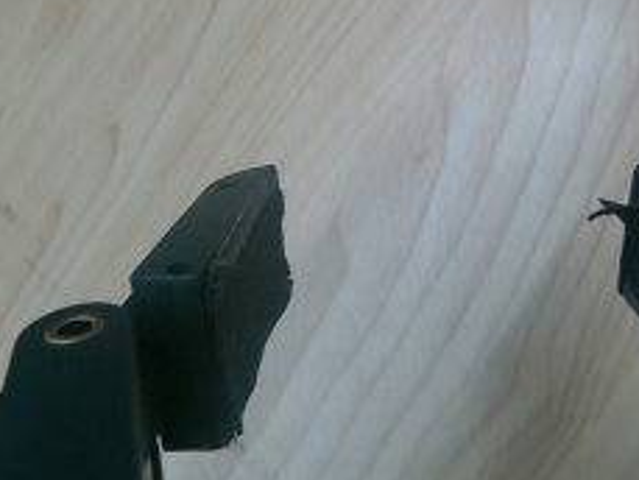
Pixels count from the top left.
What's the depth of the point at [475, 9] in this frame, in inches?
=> 6.7 inches from the camera.
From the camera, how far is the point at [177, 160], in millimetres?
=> Maybe 208 millimetres.
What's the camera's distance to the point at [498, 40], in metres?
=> 0.165 metres, roughly.
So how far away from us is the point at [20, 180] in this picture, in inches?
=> The depth is 9.4 inches.
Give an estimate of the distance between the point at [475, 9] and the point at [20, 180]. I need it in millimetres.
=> The distance is about 174 millimetres.
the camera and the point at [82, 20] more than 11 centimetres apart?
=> Yes.
